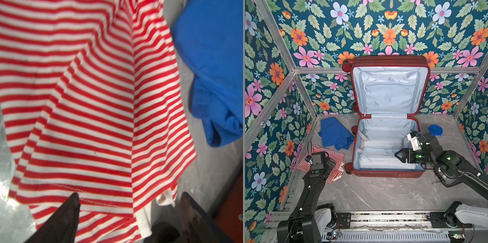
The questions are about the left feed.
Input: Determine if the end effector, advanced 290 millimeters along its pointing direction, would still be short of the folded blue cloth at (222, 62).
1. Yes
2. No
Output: 2
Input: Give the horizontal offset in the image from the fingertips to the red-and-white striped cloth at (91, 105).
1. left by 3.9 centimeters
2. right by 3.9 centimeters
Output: 1
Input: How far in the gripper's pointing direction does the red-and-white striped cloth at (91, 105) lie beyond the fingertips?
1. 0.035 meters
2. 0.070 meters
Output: 2
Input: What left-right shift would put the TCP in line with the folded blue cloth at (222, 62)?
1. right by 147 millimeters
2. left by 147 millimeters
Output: 1
